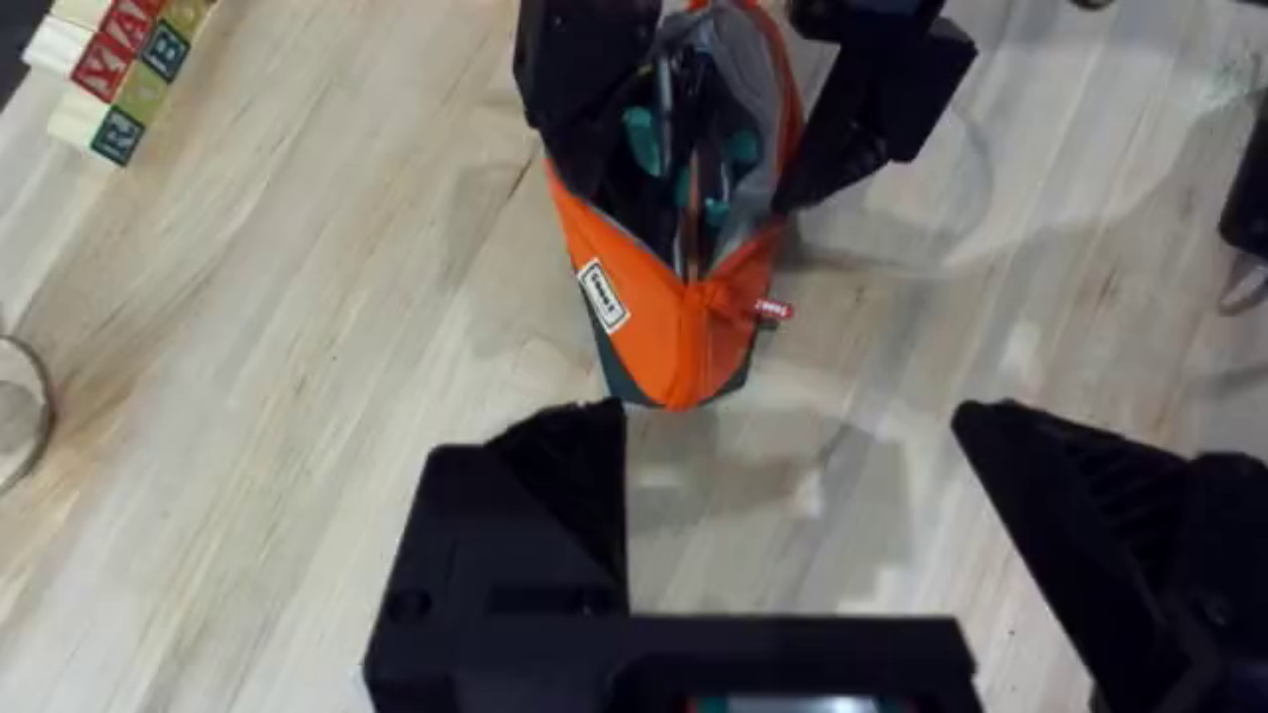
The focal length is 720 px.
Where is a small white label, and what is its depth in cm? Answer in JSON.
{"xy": [615, 315], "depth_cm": 36.2}
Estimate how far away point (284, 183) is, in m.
0.44
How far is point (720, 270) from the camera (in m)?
0.33
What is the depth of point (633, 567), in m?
0.39
